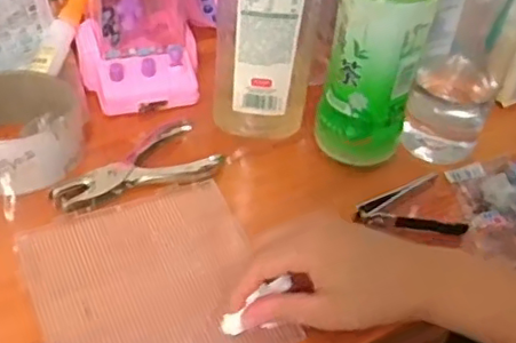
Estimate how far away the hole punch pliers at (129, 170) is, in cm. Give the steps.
Edges: (51, 200), (223, 156)
True size across the line of sight ≈ 13.0 cm
Size in the image = sqrt((223 - 51)^2 + (200 - 156)^2) = 178 px
Focal length ≈ 680 px
Distance from the camera = focal length * true size / size in the image = 680 * 13.0 / 178 = 49.7 cm
